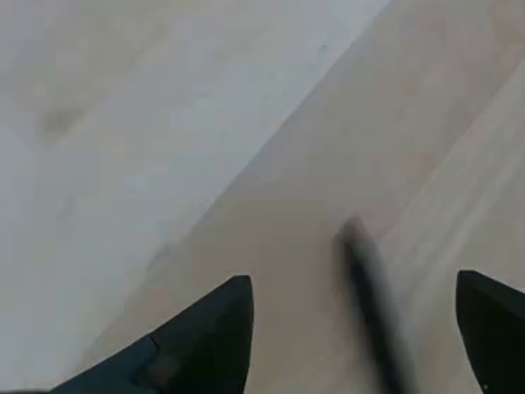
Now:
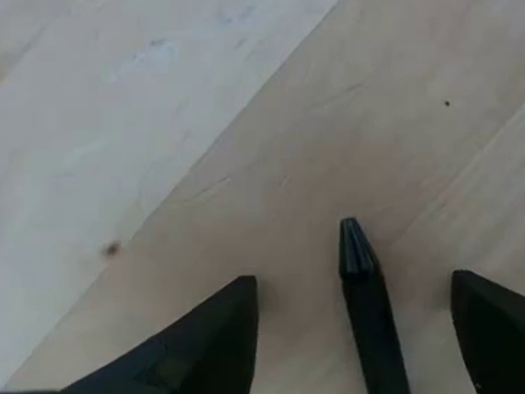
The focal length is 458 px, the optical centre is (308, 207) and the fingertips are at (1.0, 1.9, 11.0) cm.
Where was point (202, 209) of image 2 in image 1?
[232, 219]
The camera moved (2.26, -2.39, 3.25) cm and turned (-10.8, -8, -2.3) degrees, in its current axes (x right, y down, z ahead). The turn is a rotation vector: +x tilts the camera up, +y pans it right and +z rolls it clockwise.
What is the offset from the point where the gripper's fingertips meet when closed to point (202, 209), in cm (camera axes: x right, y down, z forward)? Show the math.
Match in image 1: (232, 219)
Lens distortion: small
Without the rotation = (232, 219) rotated by (10.8, 8, 2.3) degrees = (298, 131)
Parallax in x = 298 − 202 = 96 px
Pixels from centre = 298 − 308 = -10 px
Depth = (focal length × move right − pixels from centre × move ahead) / parallax = (458 × 2.26 − (-10) × 3.25) / 96 = (1035.08 − (-32.5)) / 96 = 1067.58 / 96 = 11.1 cm
Right of the camera = (x − centre x) × depth / focal length = (202 − 308) × 11.1 / 458 = -2.6 cm
Down from the camera = (y − centre y) × depth / focal length = (209 − 207) × 11.1 / 458 = 0.0 cm
From the fingertips = (right, down, depth) − fingertips = (-2.6, 0.0, 11.1) − (1.0, 1.9, 11.0) = (-3.6, -1.9, 0.1) cm
Is that point where the fingertips would close? maybe
